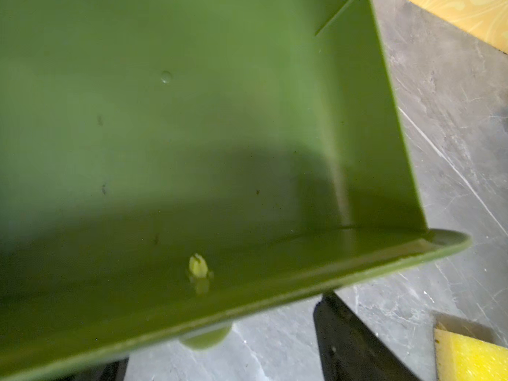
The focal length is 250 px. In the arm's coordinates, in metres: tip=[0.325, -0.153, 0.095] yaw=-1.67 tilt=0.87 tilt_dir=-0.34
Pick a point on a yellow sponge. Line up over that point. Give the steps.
Yellow sponge: at (478, 366)
Where the gripper would land: (188, 286)
Error right in the picture: about 0.229 m
Error up in the picture: about -0.058 m
Picture right, in the arm's axes = (cos(yaw), sin(yaw)) = (cos(-1.67), sin(-1.67)) = (-0.099, -0.995)
Picture up, in the arm's axes = (-sin(yaw), cos(yaw)) = (0.995, -0.099)
Move = error right * picture right + error up * picture up = 0.229 * (-0.099, -0.995) + (-0.058) * (0.995, -0.099) = (-0.080, -0.222) m
Target = tip + move = (0.325, -0.153) + (-0.080, -0.222) = (0.245, -0.375) m
Length of the move = sqrt((-0.080)^2 + (-0.222)^2) = 0.236 m
Lined up before the move (within 0.02 m)? 0.236 >= 0.02, so no
